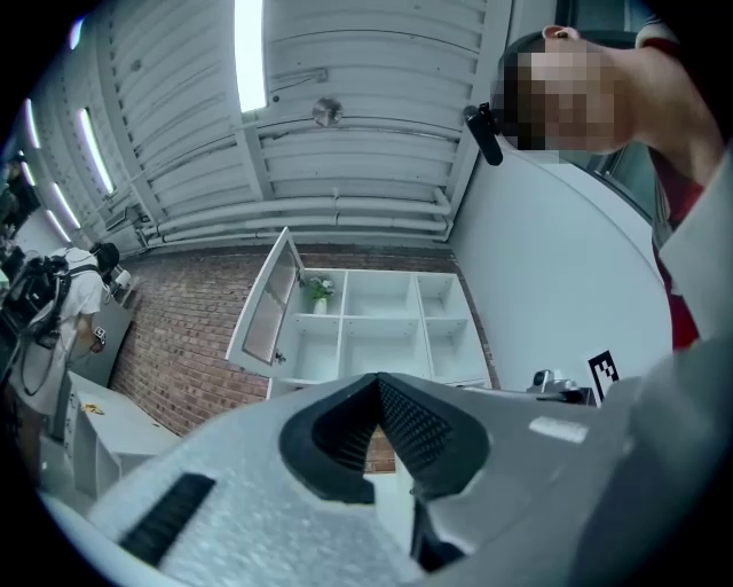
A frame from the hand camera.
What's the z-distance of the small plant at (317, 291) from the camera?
3.4 ft.
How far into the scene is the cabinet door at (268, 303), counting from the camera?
2.1 ft.
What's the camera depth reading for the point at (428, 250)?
5.5 ft.
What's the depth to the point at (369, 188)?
5.1 ft.
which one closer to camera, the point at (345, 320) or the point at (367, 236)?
The point at (345, 320).
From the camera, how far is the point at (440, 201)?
4.6 ft.
